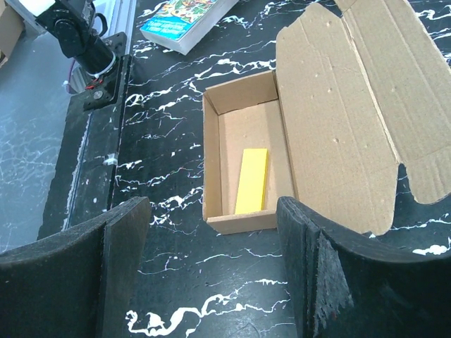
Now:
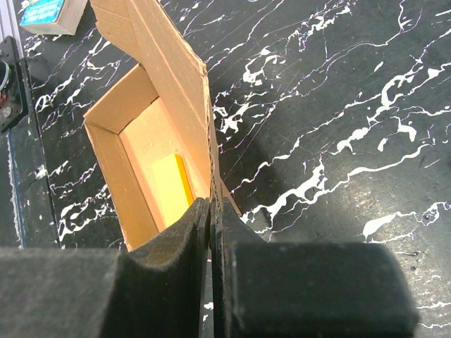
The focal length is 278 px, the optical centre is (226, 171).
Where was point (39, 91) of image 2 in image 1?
[134, 89]
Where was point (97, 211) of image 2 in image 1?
[156, 218]
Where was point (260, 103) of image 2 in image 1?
hidden
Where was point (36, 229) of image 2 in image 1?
[87, 209]
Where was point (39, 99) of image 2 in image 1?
[132, 96]
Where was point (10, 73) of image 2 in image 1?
[115, 64]
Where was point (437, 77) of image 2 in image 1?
out of view
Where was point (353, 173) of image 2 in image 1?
hidden
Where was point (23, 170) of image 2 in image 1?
[93, 150]
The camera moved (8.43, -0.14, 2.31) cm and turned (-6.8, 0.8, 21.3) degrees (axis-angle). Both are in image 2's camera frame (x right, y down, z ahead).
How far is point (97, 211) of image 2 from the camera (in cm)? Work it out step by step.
Same point in image 1: (156, 218)
Lens distortion: small
With the camera's turn undone = (156, 218) rotated by (6.8, -0.8, -21.3) degrees = (169, 208)
Disparity in x = 169 - 97 = 72 px
Pixels from centre = 169 - 226 = -57 px
Depth = (focal length × move right - pixels from centre × move ahead) / disparity = (278 × 8.43 - (-57) × 2.31) / 72 = (2343.54 - (-131.67)) / 72 = 2475.21 / 72 = 34.4 cm
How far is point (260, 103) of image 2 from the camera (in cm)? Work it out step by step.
Same point in image 1: hidden, so can't triangulate
Depth by eye ≈ 27.5 cm
